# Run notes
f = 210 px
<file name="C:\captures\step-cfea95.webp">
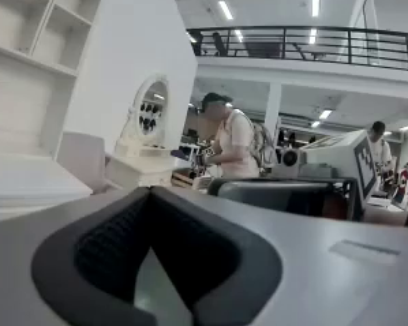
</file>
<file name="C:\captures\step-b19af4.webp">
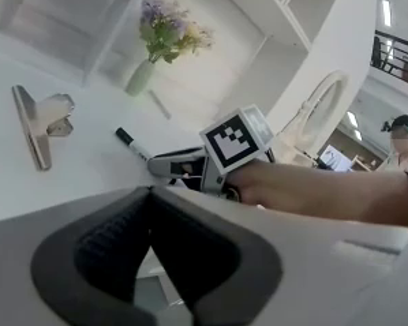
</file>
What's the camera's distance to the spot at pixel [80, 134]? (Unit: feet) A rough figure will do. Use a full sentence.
The spot at pixel [80, 134] sits 1 ft from the camera.
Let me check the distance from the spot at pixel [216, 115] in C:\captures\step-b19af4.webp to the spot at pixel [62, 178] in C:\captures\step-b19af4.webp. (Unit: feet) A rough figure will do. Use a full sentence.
The spot at pixel [216, 115] in C:\captures\step-b19af4.webp and the spot at pixel [62, 178] in C:\captures\step-b19af4.webp are 3 ft apart.
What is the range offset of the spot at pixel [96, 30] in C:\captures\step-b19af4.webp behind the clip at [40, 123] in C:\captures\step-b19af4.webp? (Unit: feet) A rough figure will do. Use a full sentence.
Subtracting the depth of the clip at [40, 123] in C:\captures\step-b19af4.webp from that of the spot at pixel [96, 30] in C:\captures\step-b19af4.webp gives 1 ft.
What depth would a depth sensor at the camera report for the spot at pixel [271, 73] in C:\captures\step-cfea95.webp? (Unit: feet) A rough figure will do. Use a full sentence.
Measured from the camera, the spot at pixel [271, 73] in C:\captures\step-cfea95.webp is 15 ft away.
